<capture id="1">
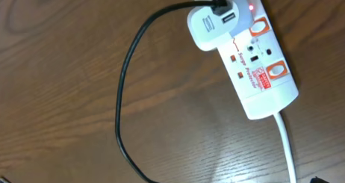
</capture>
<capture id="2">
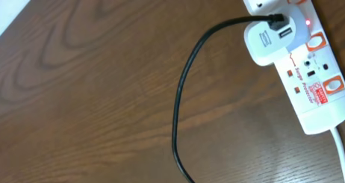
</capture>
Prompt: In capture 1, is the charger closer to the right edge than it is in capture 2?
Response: no

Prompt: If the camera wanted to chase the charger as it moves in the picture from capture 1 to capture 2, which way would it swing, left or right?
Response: right

